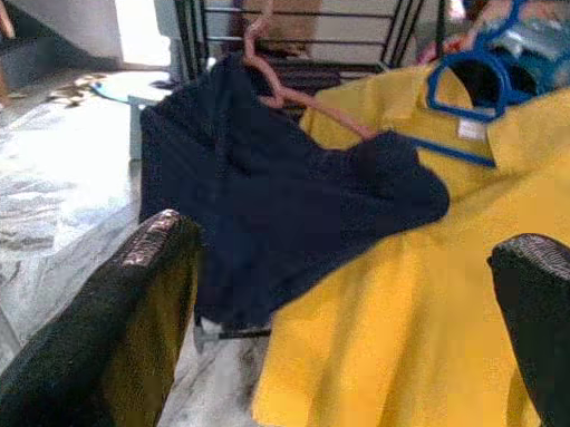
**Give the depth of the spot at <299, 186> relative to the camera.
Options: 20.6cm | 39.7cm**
39.7cm

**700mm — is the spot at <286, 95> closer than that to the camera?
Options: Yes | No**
Yes

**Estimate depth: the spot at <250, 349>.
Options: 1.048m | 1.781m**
1.048m

